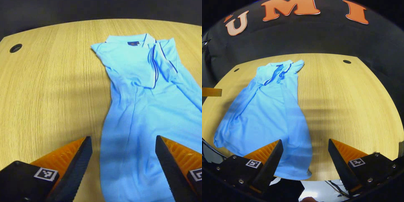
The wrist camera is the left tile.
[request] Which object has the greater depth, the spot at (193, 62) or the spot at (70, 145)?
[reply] Of the spot at (193, 62) and the spot at (70, 145), the one sitting further away is the spot at (193, 62).
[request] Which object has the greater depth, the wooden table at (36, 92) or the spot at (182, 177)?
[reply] Of the wooden table at (36, 92) and the spot at (182, 177), the one sitting further away is the wooden table at (36, 92).
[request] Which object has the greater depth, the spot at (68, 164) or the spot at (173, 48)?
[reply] Of the spot at (68, 164) and the spot at (173, 48), the one sitting further away is the spot at (173, 48).
